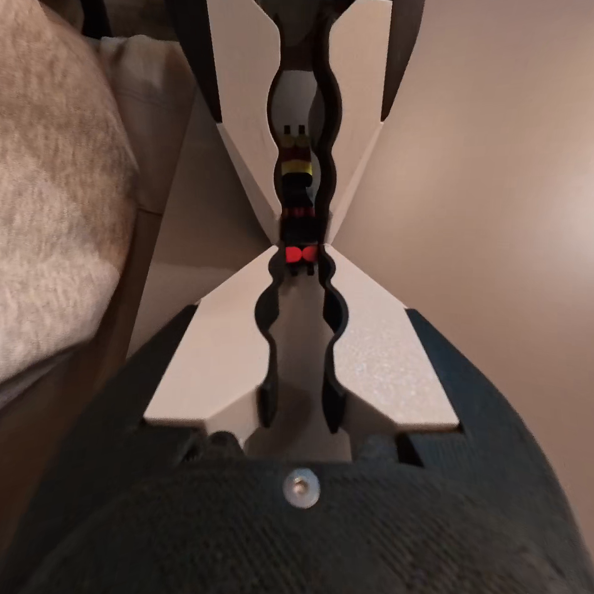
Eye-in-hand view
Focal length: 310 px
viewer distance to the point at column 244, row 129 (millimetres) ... 118
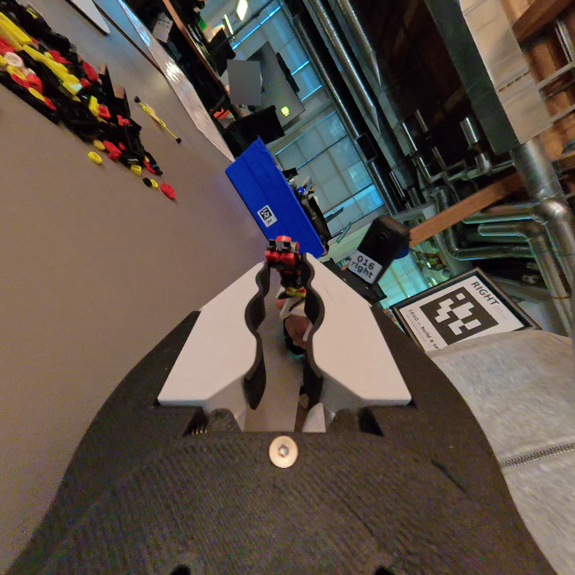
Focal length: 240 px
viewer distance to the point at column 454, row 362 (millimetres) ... 324
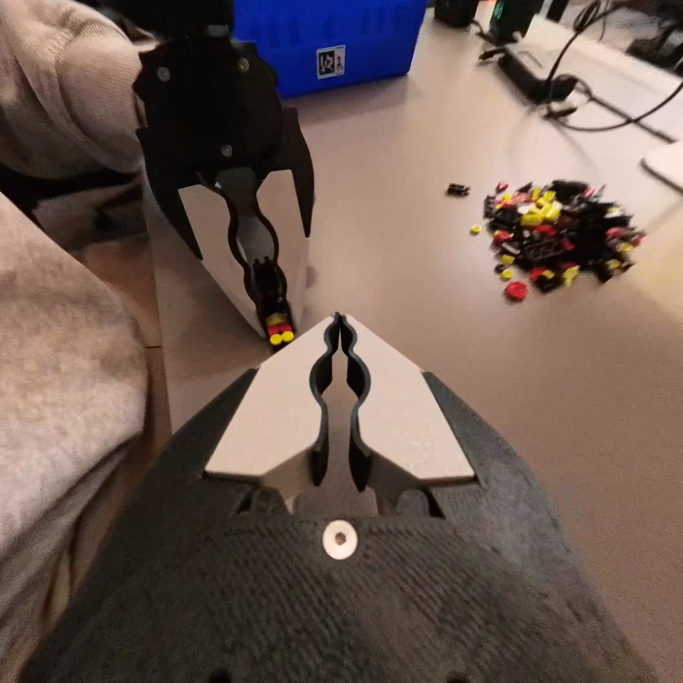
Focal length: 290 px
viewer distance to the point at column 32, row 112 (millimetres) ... 228
